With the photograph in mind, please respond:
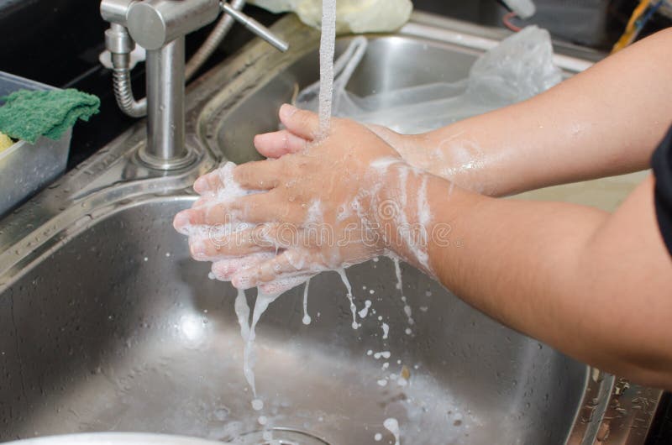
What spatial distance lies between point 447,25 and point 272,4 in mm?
324

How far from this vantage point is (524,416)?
90 cm

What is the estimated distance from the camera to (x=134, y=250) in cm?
94

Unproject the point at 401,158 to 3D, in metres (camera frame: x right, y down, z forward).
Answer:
(0.06, -0.06, 0.71)

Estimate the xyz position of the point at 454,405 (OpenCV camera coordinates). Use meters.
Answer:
(0.15, 0.23, 0.95)

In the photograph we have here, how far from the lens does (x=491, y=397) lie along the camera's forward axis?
36.7 inches

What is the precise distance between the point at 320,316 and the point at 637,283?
1.95ft

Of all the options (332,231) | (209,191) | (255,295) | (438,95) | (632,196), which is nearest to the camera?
(632,196)

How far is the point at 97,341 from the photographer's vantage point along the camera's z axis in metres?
0.92

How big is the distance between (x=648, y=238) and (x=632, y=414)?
314 mm

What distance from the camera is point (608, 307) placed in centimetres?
46

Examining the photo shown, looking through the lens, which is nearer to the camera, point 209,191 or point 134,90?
point 209,191

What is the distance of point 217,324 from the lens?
1007 mm

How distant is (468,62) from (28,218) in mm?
807

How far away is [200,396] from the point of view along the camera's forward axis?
94 centimetres

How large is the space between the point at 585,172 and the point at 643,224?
13.5 inches

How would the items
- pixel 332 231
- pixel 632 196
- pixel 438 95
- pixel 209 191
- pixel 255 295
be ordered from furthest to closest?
pixel 438 95
pixel 255 295
pixel 209 191
pixel 332 231
pixel 632 196

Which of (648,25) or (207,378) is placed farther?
(648,25)

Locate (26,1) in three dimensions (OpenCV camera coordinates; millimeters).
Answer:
(-380, -272, 927)

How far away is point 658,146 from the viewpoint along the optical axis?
1.41 feet

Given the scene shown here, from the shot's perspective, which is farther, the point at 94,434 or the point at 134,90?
the point at 134,90

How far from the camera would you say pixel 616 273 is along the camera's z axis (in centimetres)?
46

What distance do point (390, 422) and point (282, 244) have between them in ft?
1.03
